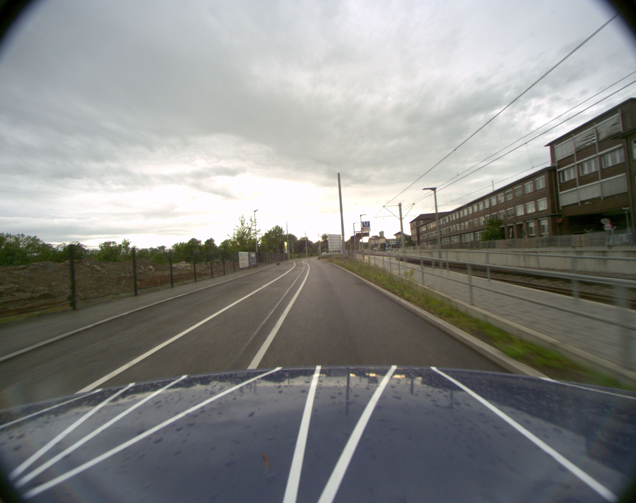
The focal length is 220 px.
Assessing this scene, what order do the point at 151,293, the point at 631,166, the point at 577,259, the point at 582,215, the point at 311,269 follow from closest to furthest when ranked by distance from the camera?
the point at 151,293, the point at 577,259, the point at 311,269, the point at 631,166, the point at 582,215

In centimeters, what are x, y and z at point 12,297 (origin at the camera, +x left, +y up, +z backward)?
(1936, -275, -1410)

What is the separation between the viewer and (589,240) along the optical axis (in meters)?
29.2

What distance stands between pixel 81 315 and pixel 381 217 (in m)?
26.6

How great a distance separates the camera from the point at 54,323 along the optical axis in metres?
6.18

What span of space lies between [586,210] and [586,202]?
44.3 inches

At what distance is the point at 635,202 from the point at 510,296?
1597 inches

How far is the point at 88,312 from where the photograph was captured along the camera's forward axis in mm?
7245

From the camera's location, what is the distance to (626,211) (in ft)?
110

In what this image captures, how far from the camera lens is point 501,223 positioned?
167 ft

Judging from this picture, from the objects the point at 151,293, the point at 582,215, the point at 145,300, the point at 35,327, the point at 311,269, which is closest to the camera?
the point at 35,327

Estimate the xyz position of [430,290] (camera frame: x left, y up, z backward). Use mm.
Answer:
(-3454, -1138, -6920)

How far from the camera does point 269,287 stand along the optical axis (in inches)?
440

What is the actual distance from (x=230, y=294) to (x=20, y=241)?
328 ft

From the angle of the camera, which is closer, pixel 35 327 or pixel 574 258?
pixel 35 327

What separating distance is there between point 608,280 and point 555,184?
41.0 meters

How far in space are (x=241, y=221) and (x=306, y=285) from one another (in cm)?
5406

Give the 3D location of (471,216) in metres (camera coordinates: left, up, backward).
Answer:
(-43.48, 10.79, -63.90)

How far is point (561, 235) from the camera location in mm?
37674

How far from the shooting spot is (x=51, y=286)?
1754 centimetres

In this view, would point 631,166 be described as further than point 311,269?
Yes

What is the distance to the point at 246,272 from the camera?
21542 mm
